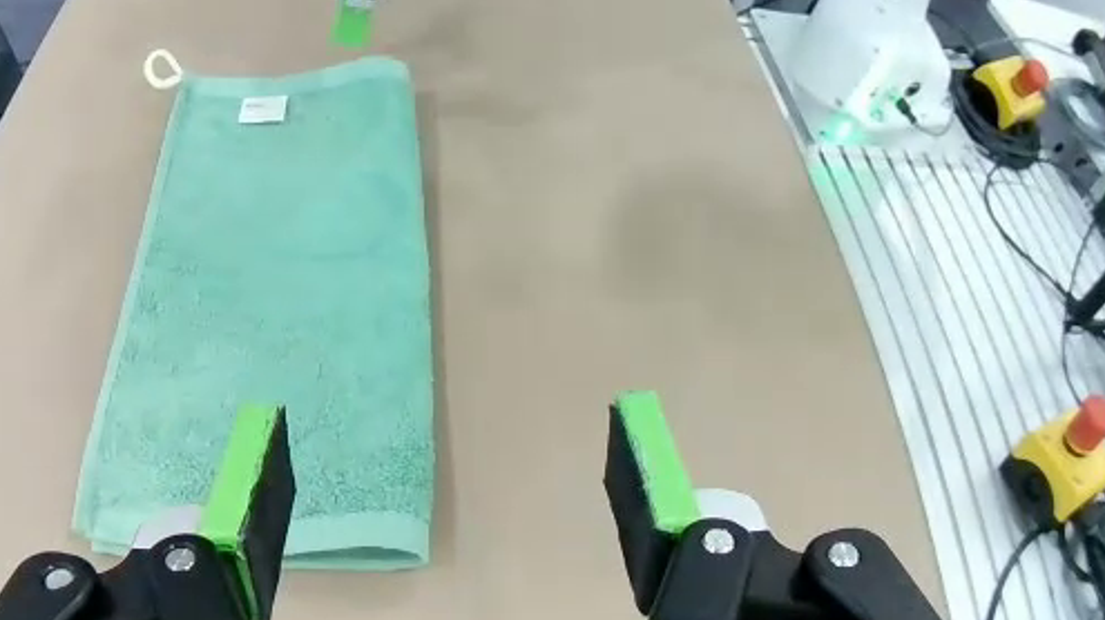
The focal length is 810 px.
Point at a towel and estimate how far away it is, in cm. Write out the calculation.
Position in the image: (280, 286)
Endpoints: (123, 313), (429, 313)
Size in the image = 429 - 123 = 306 px
True size ≈ 17.5 cm
Depth = focal length * true size / size in the image = 810 * 17.5 / 306 = 46.3 cm
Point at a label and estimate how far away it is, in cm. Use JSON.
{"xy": [268, 108], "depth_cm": 55.8}
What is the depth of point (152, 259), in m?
0.464
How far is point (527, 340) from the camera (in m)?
0.450
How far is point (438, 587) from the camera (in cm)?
35.4
